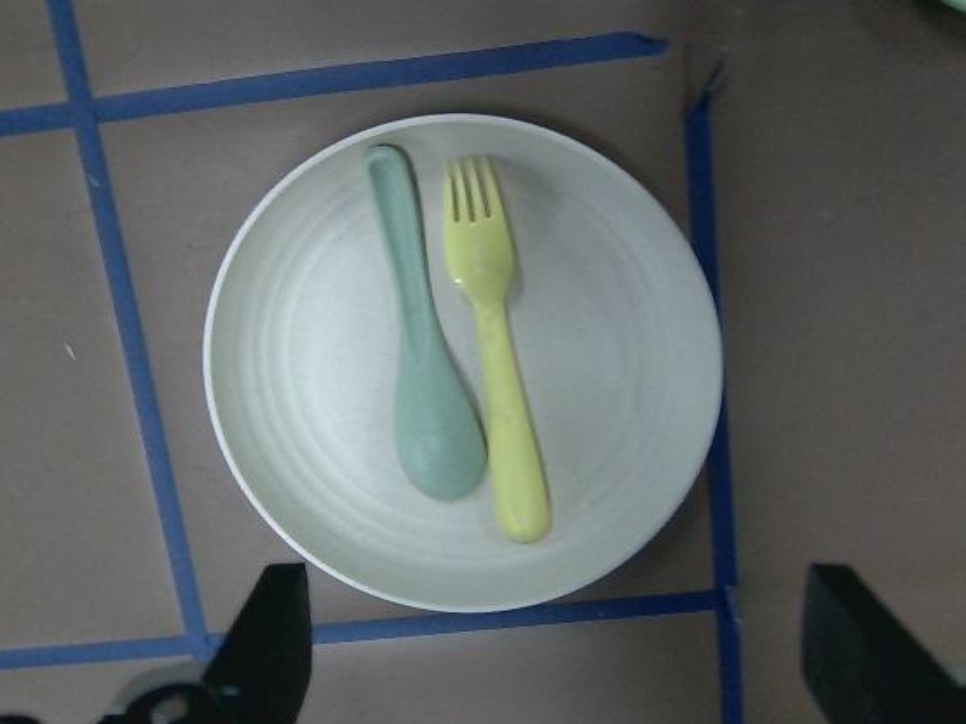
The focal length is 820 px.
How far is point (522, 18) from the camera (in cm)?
30.8
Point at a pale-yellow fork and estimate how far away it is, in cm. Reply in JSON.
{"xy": [494, 370], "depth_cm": 33.0}
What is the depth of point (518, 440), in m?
0.33
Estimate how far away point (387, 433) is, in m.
0.35
